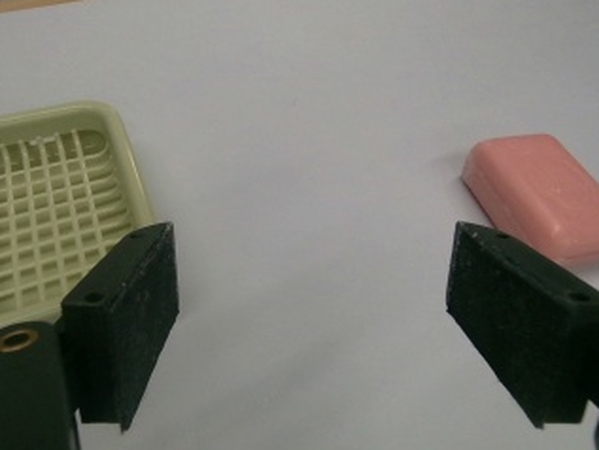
> Need depth of the point at (346, 424) from the camera. In m, please. Just the number.
0.160
> Need depth of the point at (27, 101) from the camera. In m, please. Just the number.
0.252
> Need depth of the point at (138, 197) from the camera. In m, please. Just the number.
0.176
> Need depth of the point at (530, 259) from the camera. In m, please. Just the number.
0.083
> Need depth of the point at (34, 48) from the camera. In m, please. Just the number.
0.287
